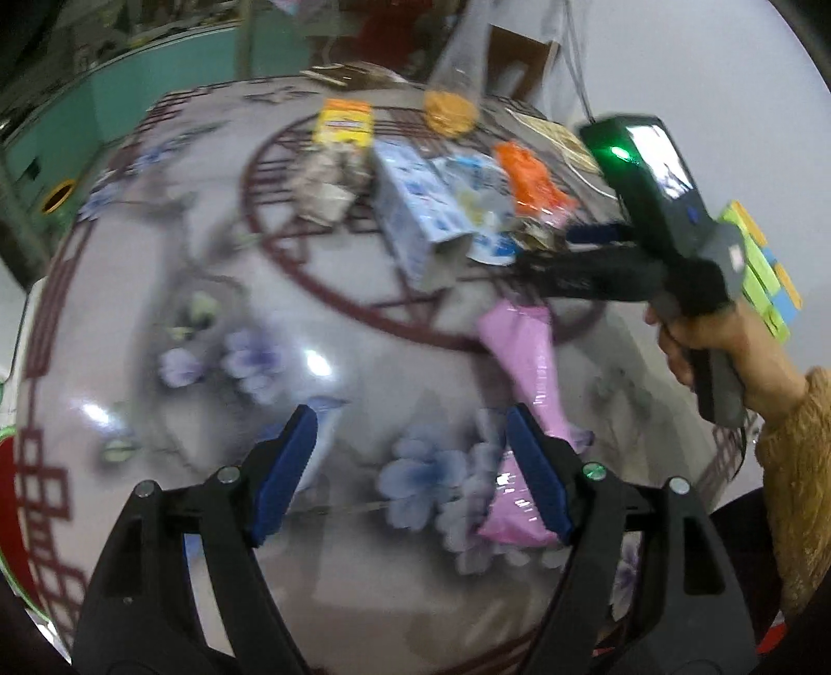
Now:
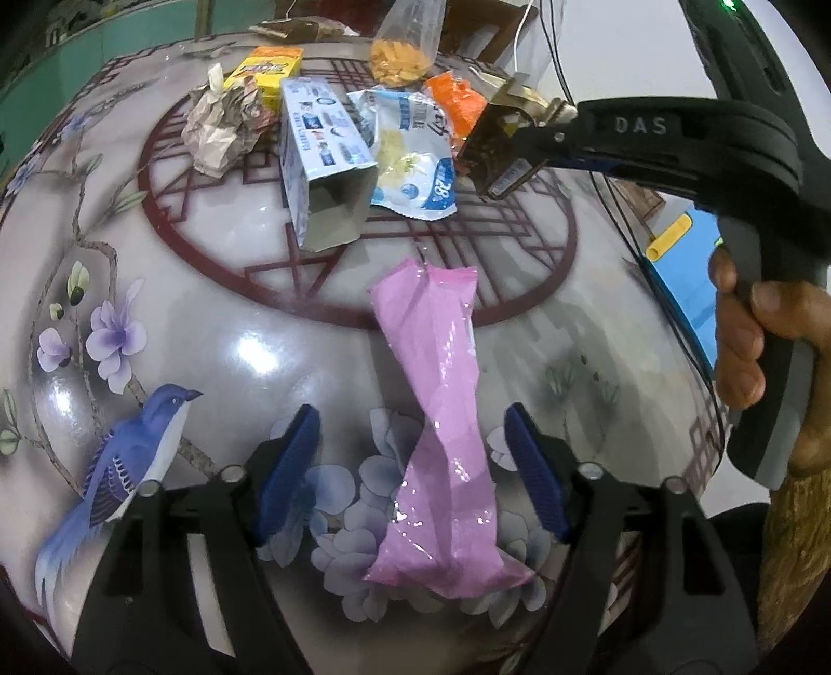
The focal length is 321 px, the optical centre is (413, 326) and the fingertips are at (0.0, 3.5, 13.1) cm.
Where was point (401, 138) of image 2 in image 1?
[474, 198]
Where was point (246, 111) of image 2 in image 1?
[355, 172]
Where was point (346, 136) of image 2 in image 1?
[447, 203]
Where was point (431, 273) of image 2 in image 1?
[520, 310]
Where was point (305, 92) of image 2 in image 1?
[397, 156]
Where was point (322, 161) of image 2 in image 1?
[436, 225]
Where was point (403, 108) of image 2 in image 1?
[476, 173]
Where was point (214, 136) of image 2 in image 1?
[333, 193]
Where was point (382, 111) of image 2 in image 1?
[460, 176]
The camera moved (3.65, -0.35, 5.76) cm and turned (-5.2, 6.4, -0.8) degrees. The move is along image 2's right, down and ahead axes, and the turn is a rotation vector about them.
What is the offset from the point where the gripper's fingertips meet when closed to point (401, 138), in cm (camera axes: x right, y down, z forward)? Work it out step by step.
Same point in image 1: (474, 198)
Lens distortion: too large to triangulate
Depth by eye ≈ 19.7 cm
Right of the camera ≈ -0.9 cm
Down from the camera ≈ -13.1 cm
Offset = (right, down, depth) - fingertips = (-0.9, -13.1, 19.7) - (0.0, 3.5, 13.1) = (-0.9, -16.6, 6.6) cm
Would the fingertips close on that exact spot? no
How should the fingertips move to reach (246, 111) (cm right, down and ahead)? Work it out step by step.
Same point in image 1: (355, 172)
Lens distortion: too large to triangulate
Depth by eye ≈ 14.6 cm
Right of the camera ≈ -10.5 cm
Down from the camera ≈ -13.4 cm
Offset = (right, down, depth) - fingertips = (-10.5, -13.4, 14.6) - (0.0, 3.5, 13.1) = (-10.5, -16.9, 1.5) cm
Would the fingertips close on that exact spot? no
